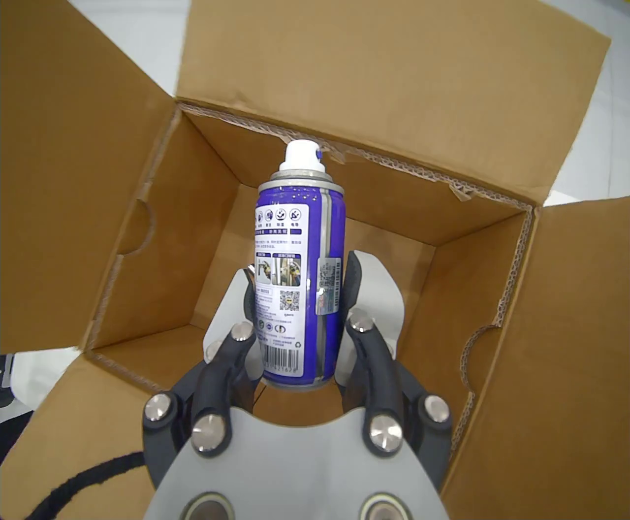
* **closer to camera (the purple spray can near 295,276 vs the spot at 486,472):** The purple spray can near 295,276.
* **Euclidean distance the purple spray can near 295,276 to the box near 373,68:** 16.2 cm.
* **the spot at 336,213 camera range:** 10.0 cm.
